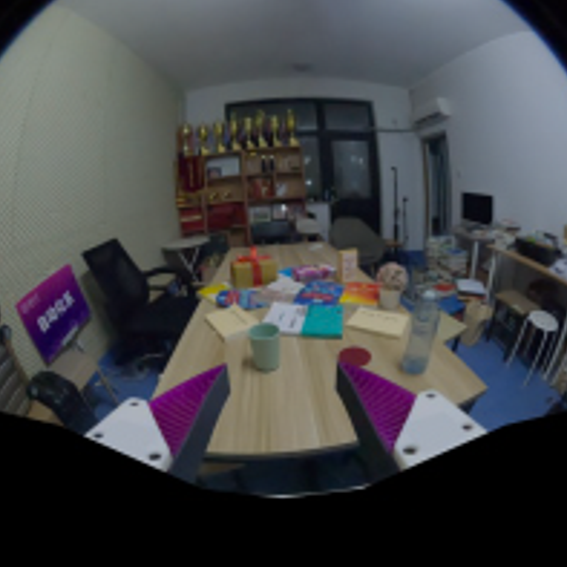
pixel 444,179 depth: 3.2 metres
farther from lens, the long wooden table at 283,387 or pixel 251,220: pixel 251,220
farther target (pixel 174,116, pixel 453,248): pixel 174,116
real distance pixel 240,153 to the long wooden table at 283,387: 3.5 metres
